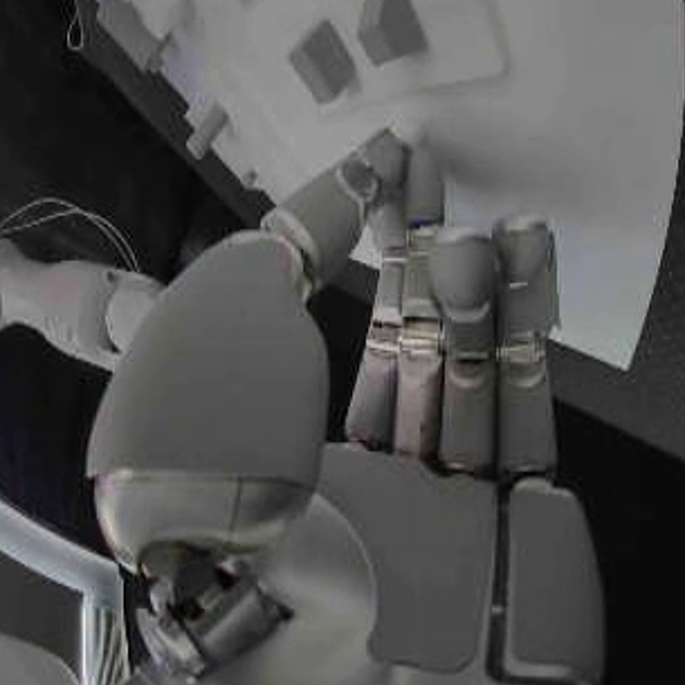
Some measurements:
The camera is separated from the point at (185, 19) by 137 mm.
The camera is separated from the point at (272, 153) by 214 mm.
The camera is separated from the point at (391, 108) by 114 mm.
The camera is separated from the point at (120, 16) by 135 mm.
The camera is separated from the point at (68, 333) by 325 mm.
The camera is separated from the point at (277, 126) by 188 mm.
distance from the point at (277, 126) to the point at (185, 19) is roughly 92 mm
